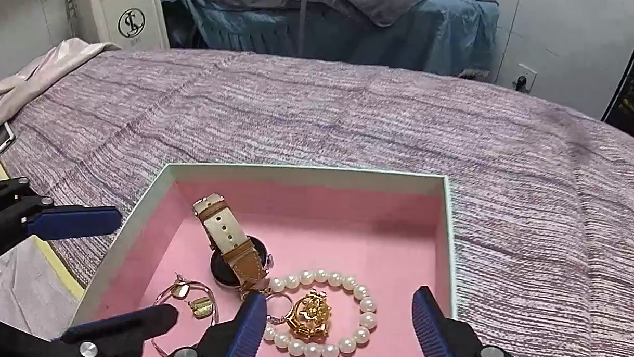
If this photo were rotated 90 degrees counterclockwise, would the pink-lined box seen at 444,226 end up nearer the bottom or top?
top

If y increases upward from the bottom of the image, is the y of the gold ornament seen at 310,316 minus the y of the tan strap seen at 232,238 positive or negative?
negative

